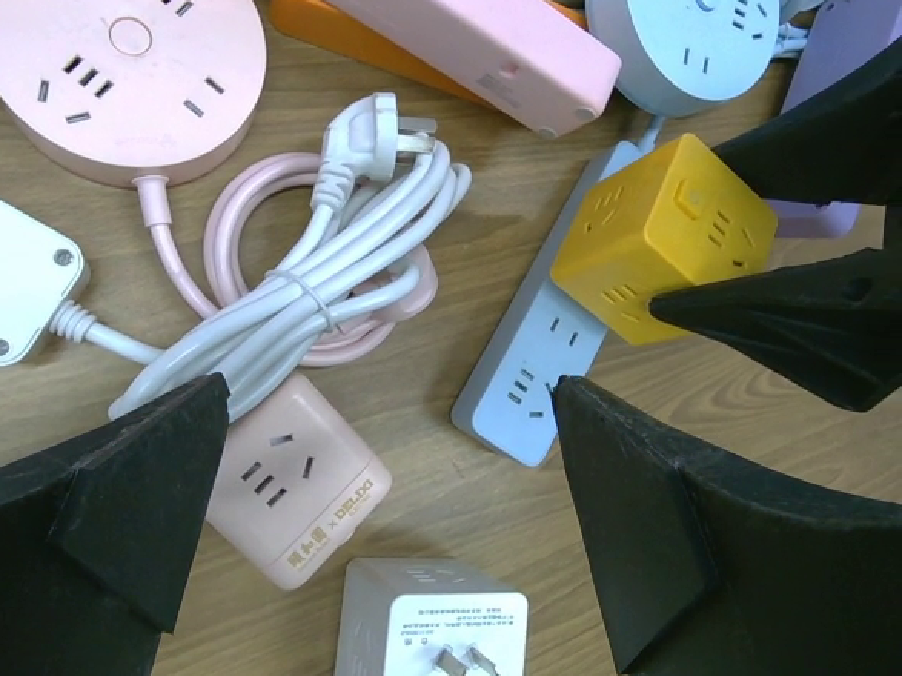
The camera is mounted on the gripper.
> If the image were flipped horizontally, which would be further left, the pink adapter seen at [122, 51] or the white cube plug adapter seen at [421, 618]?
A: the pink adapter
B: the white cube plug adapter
B
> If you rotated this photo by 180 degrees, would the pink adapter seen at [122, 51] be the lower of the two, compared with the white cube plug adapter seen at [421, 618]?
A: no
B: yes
B
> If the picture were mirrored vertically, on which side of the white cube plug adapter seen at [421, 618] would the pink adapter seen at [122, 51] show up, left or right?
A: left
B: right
A
